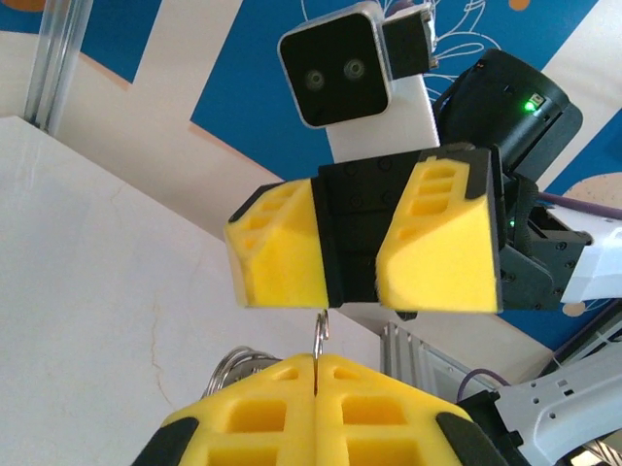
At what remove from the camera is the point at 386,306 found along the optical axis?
9.7 cm

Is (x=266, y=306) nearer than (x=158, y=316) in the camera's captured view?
Yes

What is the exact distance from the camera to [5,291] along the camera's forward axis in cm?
37.5

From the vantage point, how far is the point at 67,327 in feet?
1.25

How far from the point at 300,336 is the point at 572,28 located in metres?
0.57

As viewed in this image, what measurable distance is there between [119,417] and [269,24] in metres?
0.54

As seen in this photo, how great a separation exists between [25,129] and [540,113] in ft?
2.30

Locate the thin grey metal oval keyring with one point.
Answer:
(320, 337)

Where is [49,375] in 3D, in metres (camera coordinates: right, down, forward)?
(-0.233, 0.127, 0.336)

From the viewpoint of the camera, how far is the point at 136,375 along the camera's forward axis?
37.8 centimetres

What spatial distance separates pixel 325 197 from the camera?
0.17m

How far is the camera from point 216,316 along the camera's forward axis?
498mm

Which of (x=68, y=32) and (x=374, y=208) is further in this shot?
(x=68, y=32)

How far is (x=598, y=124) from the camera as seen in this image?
1.802 feet

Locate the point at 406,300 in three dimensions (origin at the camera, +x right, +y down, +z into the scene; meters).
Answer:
(0.024, 0.017, 0.096)

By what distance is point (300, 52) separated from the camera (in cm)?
16.1

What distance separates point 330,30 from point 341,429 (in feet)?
0.48
